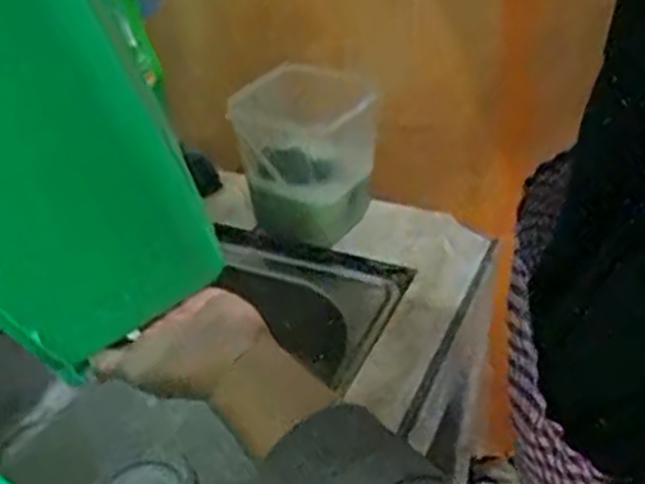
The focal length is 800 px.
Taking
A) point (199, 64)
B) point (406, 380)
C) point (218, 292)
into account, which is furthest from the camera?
point (199, 64)

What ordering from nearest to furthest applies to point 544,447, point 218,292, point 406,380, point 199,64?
1. point 544,447
2. point 218,292
3. point 406,380
4. point 199,64

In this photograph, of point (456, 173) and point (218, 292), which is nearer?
point (218, 292)

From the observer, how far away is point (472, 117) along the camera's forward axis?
1076mm

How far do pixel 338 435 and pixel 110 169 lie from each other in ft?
1.650

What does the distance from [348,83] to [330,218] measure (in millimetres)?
151

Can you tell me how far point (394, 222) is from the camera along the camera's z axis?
2.906 feet

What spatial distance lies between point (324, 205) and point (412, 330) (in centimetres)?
16.7

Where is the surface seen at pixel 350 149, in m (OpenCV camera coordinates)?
(0.029, -0.096, 0.830)

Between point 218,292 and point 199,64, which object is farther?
point 199,64

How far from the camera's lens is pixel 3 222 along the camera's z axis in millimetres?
703

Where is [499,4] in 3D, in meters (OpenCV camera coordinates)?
(0.223, -0.298, 1.005)

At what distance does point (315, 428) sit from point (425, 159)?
2.337ft

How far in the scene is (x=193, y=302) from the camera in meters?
0.514

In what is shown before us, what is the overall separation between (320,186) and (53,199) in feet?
0.858

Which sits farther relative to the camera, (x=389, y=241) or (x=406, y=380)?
(x=389, y=241)

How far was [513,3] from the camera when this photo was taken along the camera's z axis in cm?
101.5

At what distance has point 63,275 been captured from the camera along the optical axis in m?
0.813

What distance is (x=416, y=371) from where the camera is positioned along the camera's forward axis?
2.295 ft

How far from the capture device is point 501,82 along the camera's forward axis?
1073 millimetres

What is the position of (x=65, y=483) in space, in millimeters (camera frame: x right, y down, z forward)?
(-258, 243, 802)

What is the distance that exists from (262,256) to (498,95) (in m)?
0.429

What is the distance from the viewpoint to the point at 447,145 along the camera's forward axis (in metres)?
1.079
